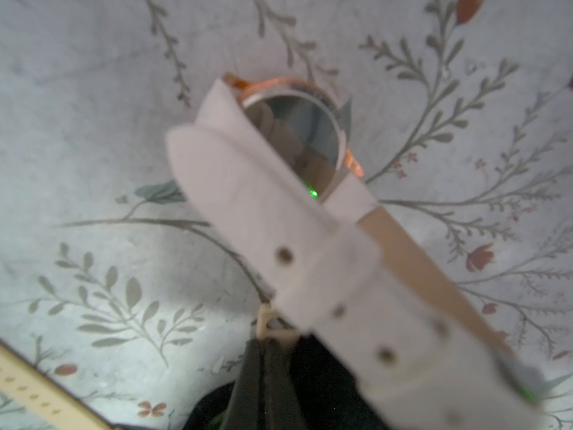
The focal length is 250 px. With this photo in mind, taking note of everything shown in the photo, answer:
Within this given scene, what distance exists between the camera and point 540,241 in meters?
0.10

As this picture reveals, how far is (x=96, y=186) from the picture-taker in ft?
0.20

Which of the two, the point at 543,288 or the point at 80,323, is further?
the point at 543,288

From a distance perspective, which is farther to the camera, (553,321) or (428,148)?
(553,321)

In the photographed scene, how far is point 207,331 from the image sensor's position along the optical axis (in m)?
0.09

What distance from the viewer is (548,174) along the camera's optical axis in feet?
0.28

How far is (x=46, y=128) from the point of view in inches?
2.11

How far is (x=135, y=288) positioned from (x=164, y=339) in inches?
0.91

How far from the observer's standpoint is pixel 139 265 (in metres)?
0.07

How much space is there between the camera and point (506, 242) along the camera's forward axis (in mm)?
97

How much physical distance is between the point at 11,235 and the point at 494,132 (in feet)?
0.44

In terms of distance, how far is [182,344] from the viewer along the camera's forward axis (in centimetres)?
9.2

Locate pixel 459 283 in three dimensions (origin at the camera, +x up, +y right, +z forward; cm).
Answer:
(-2.4, 6.6, 10.3)

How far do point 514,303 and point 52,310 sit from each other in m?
0.17

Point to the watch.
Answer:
[297,137]

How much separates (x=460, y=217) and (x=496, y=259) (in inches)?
1.10

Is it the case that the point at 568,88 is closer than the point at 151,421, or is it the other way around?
the point at 568,88

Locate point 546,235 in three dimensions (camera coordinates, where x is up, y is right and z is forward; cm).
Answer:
(-0.7, 9.3, 9.9)
